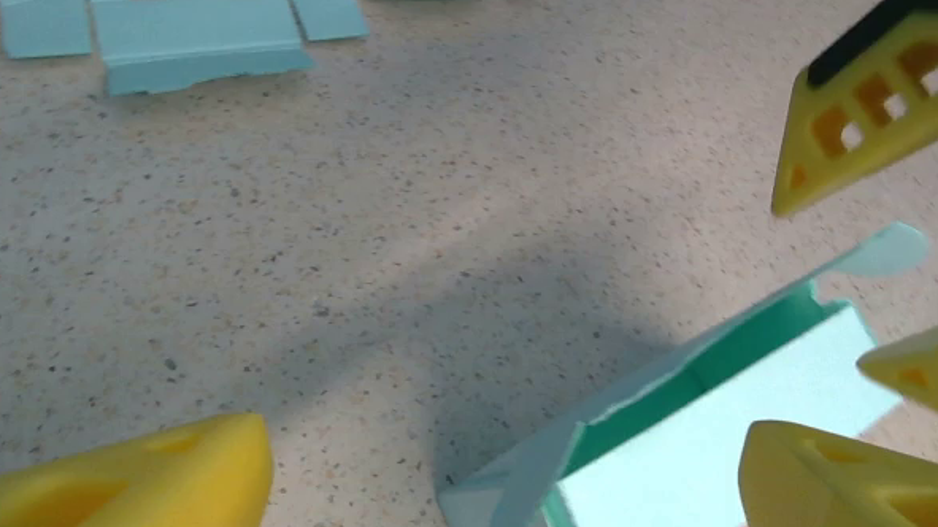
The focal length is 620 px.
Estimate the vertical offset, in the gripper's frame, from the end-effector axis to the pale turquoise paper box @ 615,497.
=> 7.5 cm down
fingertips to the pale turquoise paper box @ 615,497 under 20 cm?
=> yes
